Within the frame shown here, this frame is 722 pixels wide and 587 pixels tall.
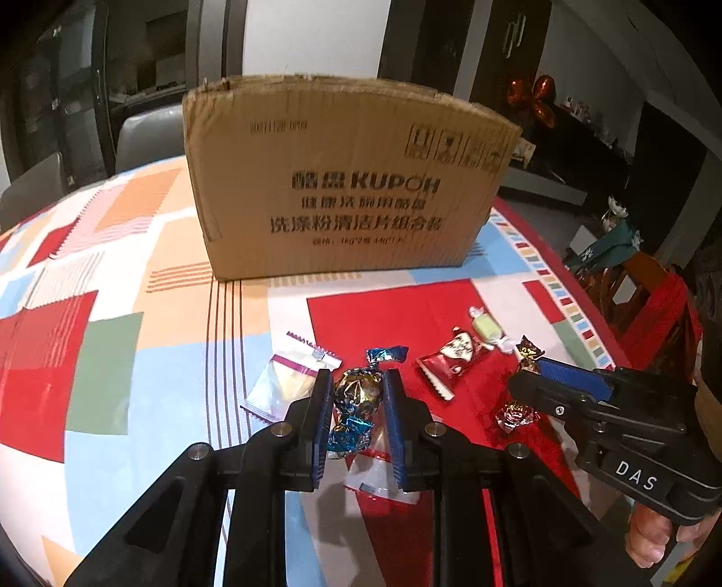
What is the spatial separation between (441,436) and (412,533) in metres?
0.101

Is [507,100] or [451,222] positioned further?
[507,100]

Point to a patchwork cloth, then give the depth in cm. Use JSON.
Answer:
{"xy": [135, 279], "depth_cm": 20.4}

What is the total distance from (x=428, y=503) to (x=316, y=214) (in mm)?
199

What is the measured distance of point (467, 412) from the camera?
6.70 inches

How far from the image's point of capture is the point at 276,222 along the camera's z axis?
0.180m

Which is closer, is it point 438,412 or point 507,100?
point 438,412

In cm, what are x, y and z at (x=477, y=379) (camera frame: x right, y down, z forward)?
(8.9, 5.3, 18.8)

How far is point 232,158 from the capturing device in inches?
5.30

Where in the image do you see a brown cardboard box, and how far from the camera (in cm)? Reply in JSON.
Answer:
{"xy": [348, 181], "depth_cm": 16.7}

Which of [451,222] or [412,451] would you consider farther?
[451,222]

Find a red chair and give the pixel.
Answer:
(654, 306)

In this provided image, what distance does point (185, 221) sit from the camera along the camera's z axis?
10.49 inches

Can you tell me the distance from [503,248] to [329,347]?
0.254 m

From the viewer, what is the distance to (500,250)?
30.4 cm

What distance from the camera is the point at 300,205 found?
17.4 cm

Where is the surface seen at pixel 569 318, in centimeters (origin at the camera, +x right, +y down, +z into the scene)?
(23.8, 1.3, 24.6)

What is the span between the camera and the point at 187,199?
298 millimetres

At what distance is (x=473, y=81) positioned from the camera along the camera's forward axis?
5.155ft

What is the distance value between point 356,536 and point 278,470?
0.098 meters
